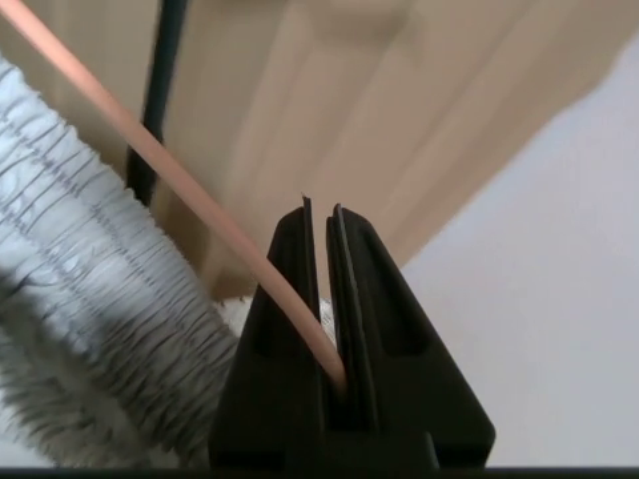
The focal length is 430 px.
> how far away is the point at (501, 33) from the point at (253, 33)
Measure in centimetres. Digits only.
38.4
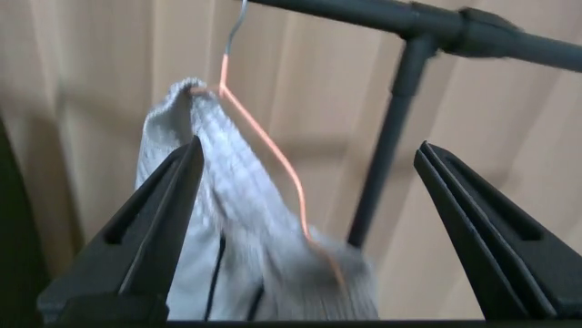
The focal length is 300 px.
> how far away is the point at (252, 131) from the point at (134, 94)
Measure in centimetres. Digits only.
18.7
